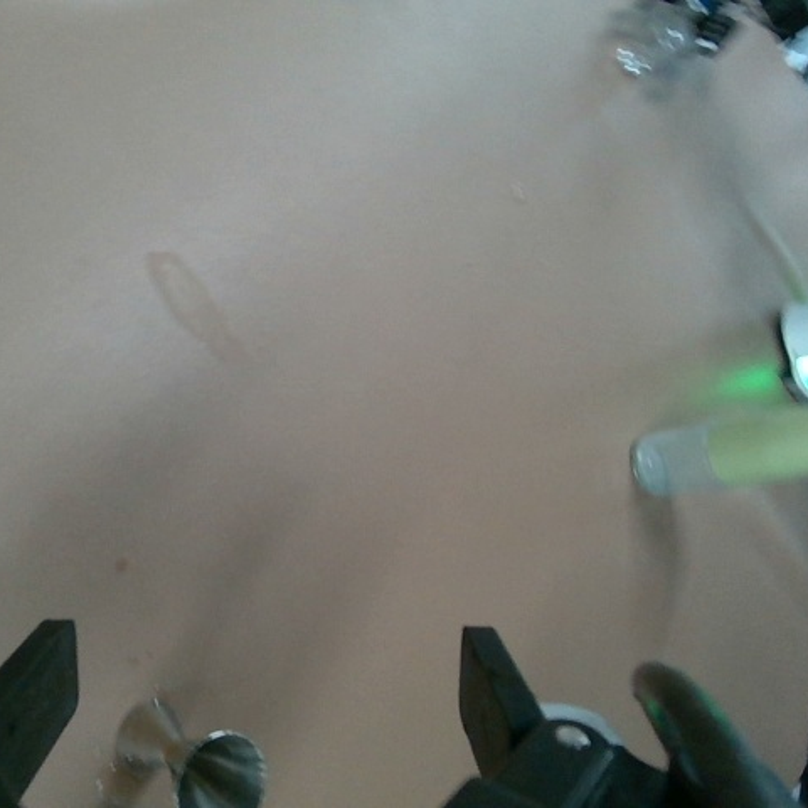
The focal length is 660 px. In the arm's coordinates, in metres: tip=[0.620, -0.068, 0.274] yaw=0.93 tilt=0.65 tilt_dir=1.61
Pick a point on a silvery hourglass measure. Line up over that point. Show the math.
Silvery hourglass measure: pixel (199, 770)
Spot straight below the gripper: (61, 635)
Error right in the picture ≈ 0.053 m
Error up in the picture ≈ -0.063 m
Picture right, in the arm's axes = (cos(yaw), sin(yaw)) = (cos(0.93), sin(0.93)) = (0.598, 0.802)
Picture up, in the arm's axes = (-sin(yaw), cos(yaw)) = (-0.802, 0.598)
Move = error right × picture right + error up × picture up = 0.053 × (0.598, 0.802) + (-0.063) × (-0.802, 0.598) = (0.082, 0.005) m
Goal = tip + move = (0.620, -0.068) + (0.082, 0.005) = (0.702, -0.063) m
Length of the move = √(0.082² + 0.005²) = 0.082 m
Lined up before the move (within 0.02 m)? 0.082 ≥ 0.02, so no
